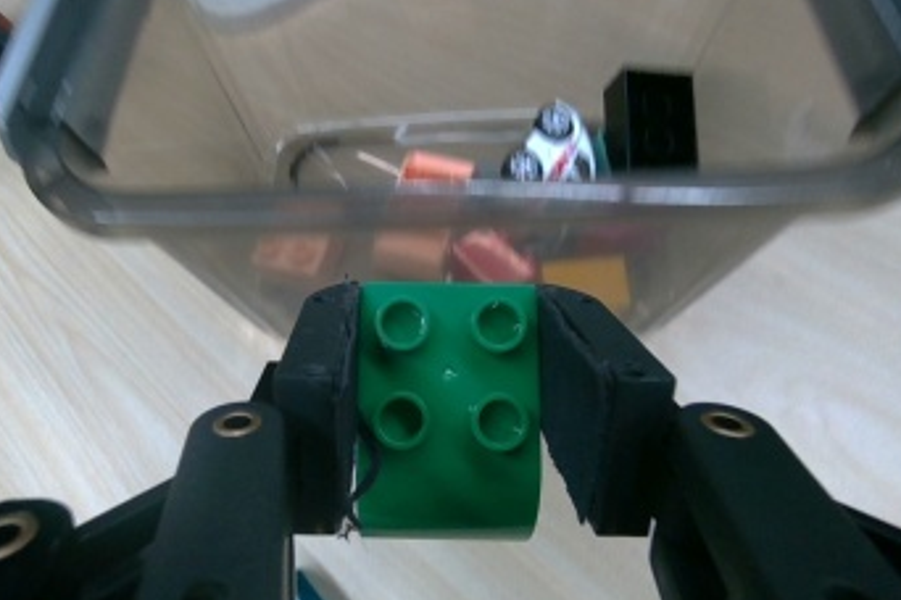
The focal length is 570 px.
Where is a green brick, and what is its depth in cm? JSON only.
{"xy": [449, 414], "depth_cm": 9.9}
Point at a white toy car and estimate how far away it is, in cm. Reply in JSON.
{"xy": [554, 156], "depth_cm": 23.8}
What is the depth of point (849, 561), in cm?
5.1
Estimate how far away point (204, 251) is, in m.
0.176
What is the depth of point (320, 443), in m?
0.076
